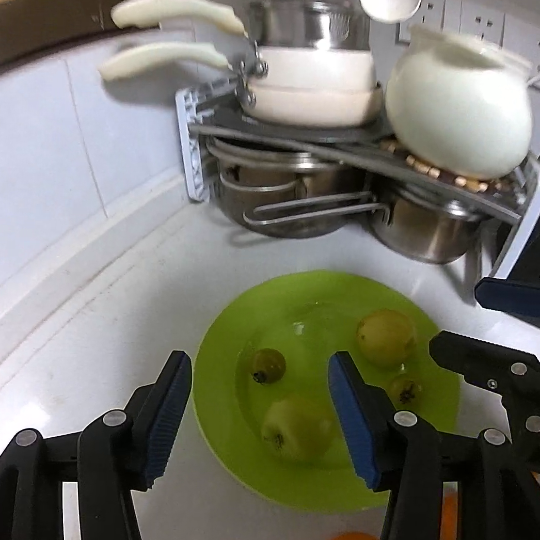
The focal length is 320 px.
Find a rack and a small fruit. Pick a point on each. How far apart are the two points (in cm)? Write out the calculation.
Rack: at (517, 232), depth ≈ 21.4 cm
Small fruit: at (269, 366), depth ≈ 23.3 cm
Gap across the image ≈ 24.7 cm
Depth gap = 23.3 − 21.4 = 1.9 cm
Total distance = √(gap across the image² + depth gap²) = √(24.7² + 1.9²) = 24.8 cm
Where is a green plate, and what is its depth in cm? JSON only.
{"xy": [222, 423], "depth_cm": 21.0}
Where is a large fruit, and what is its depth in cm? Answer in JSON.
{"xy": [386, 337], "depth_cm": 22.8}
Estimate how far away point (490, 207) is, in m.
0.22
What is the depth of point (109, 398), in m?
0.24
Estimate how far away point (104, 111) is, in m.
0.28
